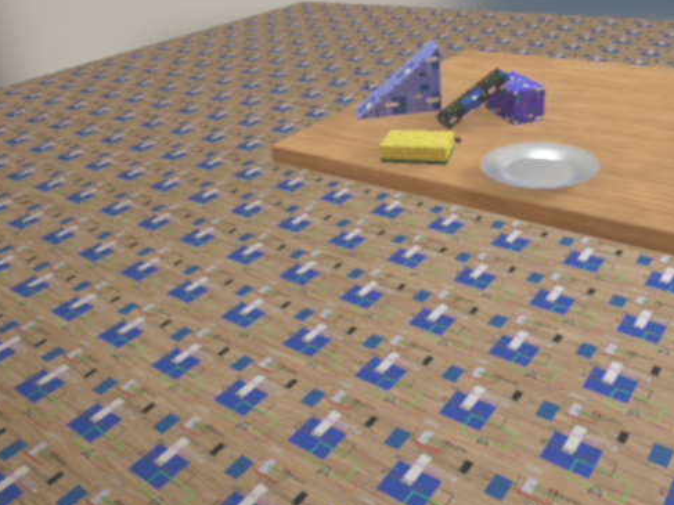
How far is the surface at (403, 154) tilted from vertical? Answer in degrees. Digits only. 1
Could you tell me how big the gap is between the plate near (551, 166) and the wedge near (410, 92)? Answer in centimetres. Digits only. 23.5
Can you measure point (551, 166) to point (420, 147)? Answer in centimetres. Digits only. 19.0
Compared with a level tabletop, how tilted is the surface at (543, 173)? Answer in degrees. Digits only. 0
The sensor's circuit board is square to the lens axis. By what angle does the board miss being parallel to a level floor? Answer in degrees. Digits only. 60
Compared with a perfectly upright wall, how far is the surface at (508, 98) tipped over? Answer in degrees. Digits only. 0
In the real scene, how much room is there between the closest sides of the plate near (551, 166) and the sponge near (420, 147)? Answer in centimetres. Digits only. 5.3
